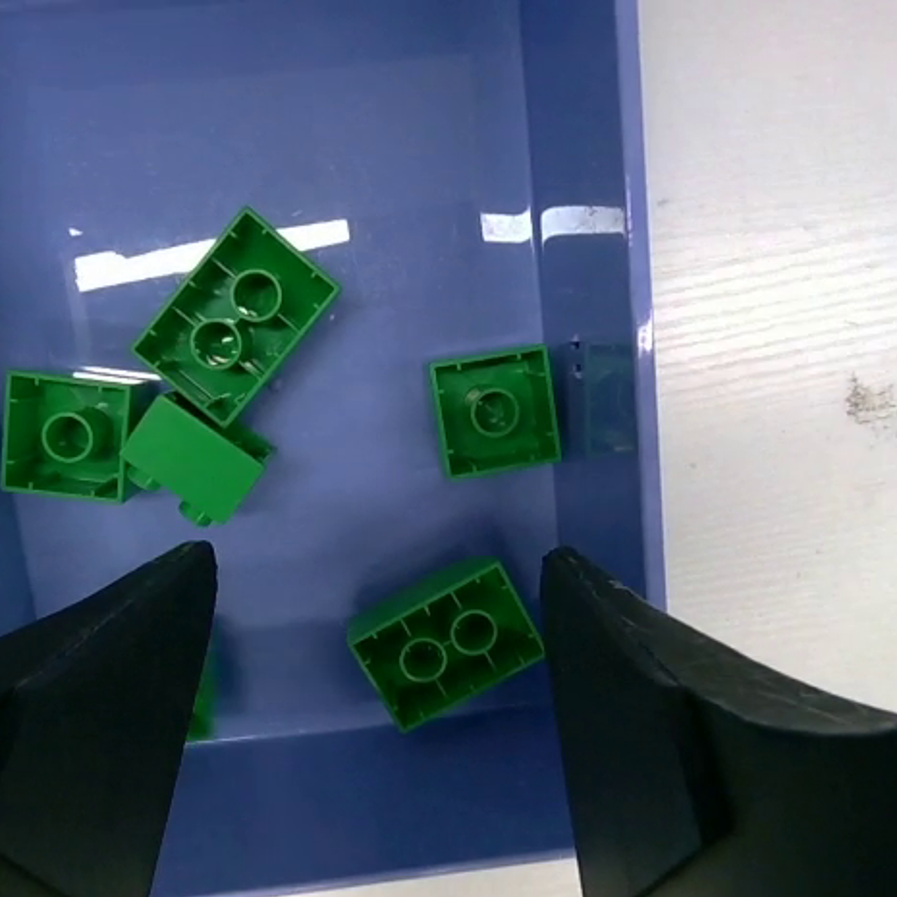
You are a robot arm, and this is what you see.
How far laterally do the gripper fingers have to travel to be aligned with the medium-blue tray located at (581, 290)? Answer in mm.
48 millimetres to the right

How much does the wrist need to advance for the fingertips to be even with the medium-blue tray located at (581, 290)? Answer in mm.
66 millimetres

